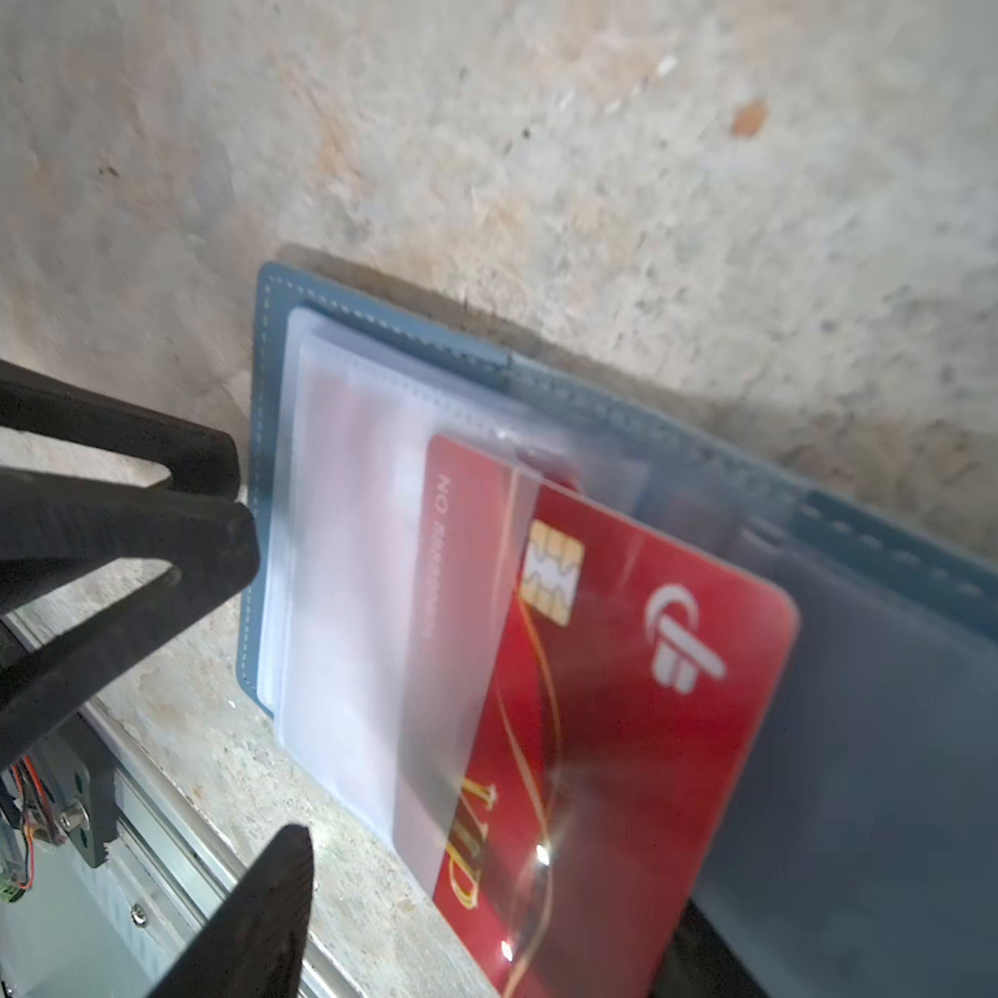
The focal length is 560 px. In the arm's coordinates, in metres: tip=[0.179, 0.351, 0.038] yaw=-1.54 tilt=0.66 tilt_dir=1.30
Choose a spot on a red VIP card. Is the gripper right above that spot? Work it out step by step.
Red VIP card: at (644, 642)
Going straight down, the gripper lands at: (454, 843)
Error right in the picture ≈ 0.029 m
Error up in the picture ≈ 0.044 m
Picture right, in the arm's axes = (cos(yaw), sin(yaw)) = (cos(-1.54), sin(-1.54)) = (0.031, -1.000)
Picture up, in the arm's axes = (-sin(yaw), cos(yaw)) = (1.000, 0.031)
Move = error right × picture right + error up × picture up = 0.029 × (0.031, -1.000) + 0.044 × (1.000, 0.031) = (0.045, -0.028) m
Target = tip + move = (0.179, 0.351) + (0.045, -0.028) = (0.224, 0.323) m
Length of the move = √(0.045² + (-0.028)²) = 0.053 m
Lined up (within 0.02 m)? 0.053 ≥ 0.02, so no
